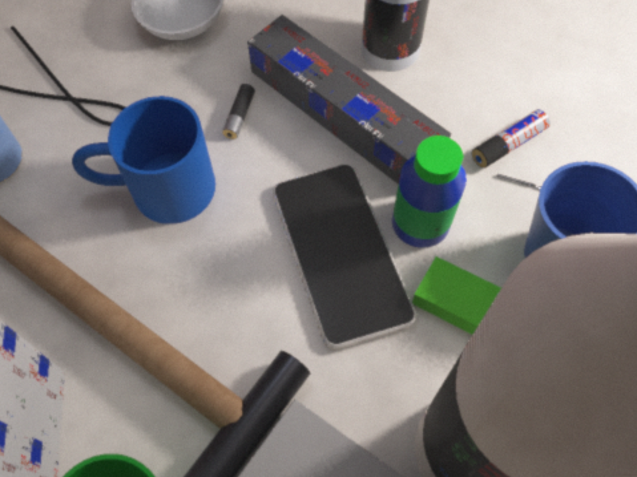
the hammer located at (141, 346) depth value - 47 centimetres.
Euclidean the hammer located at (141, 346)–the box located at (341, 96) - 25 centimetres.
the box located at (341, 96) z distance from camera - 55 centimetres.
